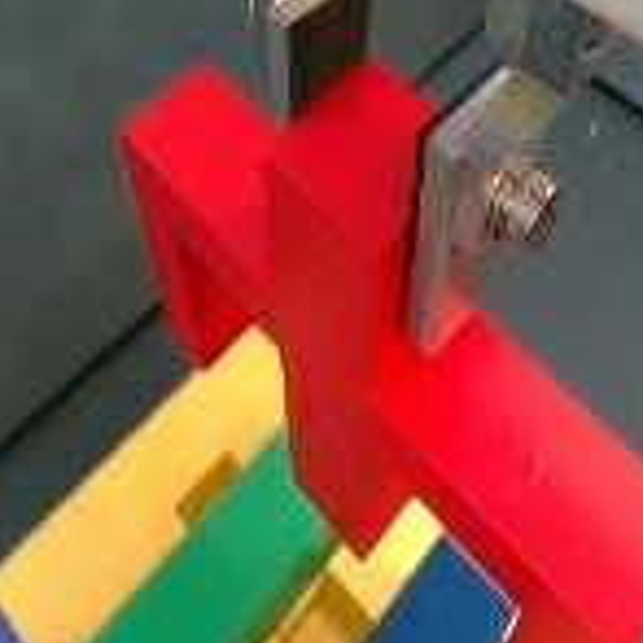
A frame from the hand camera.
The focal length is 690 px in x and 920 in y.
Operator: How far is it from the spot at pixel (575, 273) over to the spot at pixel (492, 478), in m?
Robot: Roughly 0.348 m in a straight line.
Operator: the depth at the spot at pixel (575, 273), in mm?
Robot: Its depth is about 453 mm.
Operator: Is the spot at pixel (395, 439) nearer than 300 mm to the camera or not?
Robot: Yes.
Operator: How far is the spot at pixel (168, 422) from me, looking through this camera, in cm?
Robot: Depth: 32.2 cm.
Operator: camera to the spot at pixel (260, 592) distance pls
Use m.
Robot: The camera is 0.255 m from the spot at pixel (260, 592).
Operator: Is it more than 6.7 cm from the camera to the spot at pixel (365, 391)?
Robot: Yes.
